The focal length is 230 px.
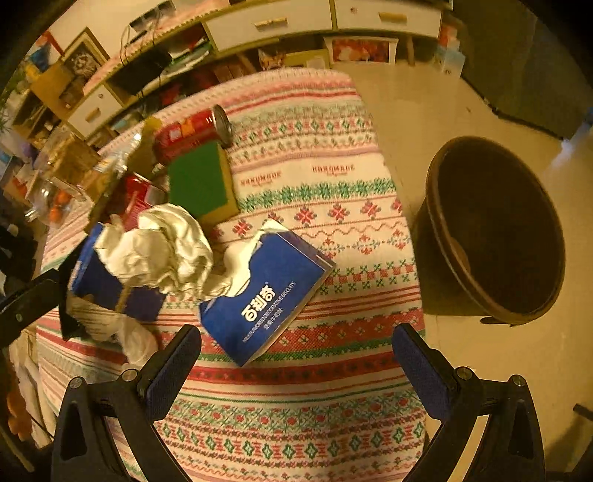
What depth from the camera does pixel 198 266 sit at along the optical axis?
14.9 centimetres

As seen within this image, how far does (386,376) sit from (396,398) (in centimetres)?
2.2

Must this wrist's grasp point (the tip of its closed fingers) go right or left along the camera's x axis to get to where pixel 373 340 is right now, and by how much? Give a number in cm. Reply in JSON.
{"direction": "right", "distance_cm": 5.5}

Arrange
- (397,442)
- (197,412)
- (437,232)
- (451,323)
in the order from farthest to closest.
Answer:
(451,323), (437,232), (197,412), (397,442)

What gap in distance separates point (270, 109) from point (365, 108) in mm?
117

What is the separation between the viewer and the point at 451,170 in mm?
252

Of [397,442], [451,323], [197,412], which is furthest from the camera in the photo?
[451,323]

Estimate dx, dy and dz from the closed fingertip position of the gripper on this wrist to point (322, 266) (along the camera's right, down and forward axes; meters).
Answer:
(0.015, -0.033, 0.024)

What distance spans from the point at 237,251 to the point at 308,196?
0.08 m

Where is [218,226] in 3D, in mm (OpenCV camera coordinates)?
(-73, -31, 200)

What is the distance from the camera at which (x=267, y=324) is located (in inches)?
5.68

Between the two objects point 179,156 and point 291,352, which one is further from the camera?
point 179,156

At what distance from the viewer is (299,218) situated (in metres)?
0.19

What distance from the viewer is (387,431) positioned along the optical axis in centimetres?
13.2

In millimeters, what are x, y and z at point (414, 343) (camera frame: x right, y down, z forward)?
(50, 35, 84)

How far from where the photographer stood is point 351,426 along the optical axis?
13.8cm

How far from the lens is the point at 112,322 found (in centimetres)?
16.0

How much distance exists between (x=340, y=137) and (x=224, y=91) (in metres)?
0.21

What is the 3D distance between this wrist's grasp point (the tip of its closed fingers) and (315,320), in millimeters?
37

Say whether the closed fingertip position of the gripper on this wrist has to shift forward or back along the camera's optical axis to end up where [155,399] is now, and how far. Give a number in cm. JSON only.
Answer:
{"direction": "back", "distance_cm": 7.2}

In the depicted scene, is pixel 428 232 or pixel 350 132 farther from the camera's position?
pixel 428 232

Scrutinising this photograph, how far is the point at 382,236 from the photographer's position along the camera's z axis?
0.18 metres

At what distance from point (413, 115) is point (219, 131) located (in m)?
0.71

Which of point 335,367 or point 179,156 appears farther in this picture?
point 179,156

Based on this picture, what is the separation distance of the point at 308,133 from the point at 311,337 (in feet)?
0.65

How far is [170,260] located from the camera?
0.14 meters

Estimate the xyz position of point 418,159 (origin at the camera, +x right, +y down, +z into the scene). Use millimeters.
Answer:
(340, -287, 536)
